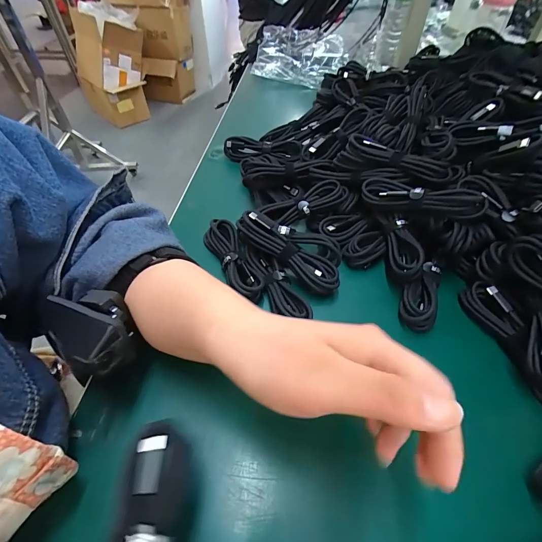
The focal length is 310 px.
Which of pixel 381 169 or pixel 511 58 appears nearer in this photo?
pixel 381 169

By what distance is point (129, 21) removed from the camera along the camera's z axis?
6.095ft

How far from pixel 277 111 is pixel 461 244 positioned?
1.896 ft

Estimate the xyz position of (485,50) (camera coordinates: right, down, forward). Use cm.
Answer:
(33.2, -34.1, 47.4)

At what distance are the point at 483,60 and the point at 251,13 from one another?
6.080ft

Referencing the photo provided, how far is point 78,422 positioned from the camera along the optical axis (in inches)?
8.69

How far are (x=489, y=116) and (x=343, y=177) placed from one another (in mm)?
191

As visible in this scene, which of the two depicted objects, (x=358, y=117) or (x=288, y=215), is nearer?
(x=288, y=215)

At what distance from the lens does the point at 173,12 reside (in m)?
2.112

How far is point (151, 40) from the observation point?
2.183 m

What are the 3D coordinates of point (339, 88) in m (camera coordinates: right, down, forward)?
(0.108, -0.290, 0.486)

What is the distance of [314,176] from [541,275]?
0.761 feet

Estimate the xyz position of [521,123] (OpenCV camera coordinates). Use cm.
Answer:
(26.1, -15.3, 31.9)

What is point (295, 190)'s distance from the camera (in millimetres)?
371

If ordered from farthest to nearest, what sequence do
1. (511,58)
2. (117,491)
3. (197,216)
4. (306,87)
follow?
(306,87) → (511,58) → (197,216) → (117,491)

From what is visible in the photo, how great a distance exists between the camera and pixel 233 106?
73.9 cm

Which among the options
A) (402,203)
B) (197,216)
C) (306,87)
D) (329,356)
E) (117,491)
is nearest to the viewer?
(329,356)

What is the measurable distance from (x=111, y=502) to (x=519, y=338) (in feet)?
1.079

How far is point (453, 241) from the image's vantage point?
0.930ft

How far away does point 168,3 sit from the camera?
206.2cm

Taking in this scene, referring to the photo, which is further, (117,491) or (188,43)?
(188,43)

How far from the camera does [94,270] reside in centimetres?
21.4

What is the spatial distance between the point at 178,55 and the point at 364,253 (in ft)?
8.441
